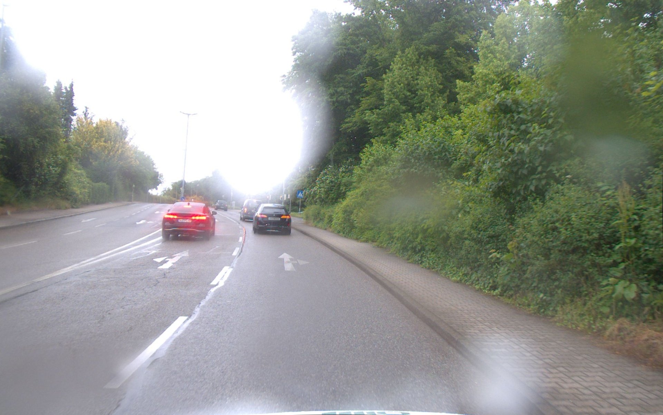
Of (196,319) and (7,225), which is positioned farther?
(7,225)

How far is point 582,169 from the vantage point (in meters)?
7.98

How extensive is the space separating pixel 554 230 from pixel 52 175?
3656cm

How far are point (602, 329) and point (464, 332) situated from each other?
172 centimetres

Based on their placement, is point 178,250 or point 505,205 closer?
point 505,205

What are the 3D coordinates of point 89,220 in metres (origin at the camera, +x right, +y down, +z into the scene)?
(-14.62, 0.91, 32.96)

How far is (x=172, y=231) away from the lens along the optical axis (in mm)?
20844

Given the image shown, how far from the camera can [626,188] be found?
22.4 ft

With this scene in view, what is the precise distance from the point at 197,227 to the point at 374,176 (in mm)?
10674

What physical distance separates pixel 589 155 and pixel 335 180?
3039cm

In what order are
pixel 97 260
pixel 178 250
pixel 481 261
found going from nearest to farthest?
pixel 481 261, pixel 97 260, pixel 178 250

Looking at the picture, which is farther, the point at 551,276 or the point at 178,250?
the point at 178,250

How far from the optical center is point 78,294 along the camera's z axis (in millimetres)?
9131

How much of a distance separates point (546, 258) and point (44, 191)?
3740 cm

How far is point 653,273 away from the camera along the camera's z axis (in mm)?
7655

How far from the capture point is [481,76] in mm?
23346

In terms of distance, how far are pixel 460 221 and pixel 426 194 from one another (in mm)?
3095

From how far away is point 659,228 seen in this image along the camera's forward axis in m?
6.00

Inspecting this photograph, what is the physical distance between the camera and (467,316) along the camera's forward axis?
7335 millimetres

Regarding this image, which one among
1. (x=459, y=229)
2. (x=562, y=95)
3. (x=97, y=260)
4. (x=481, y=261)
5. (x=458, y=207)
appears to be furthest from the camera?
(x=97, y=260)

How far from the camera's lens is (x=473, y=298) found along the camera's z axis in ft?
29.5

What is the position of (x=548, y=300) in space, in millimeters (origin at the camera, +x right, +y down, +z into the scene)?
(2994, 1297, 7896)

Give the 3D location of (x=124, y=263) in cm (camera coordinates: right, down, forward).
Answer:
(-510, 137, 1342)
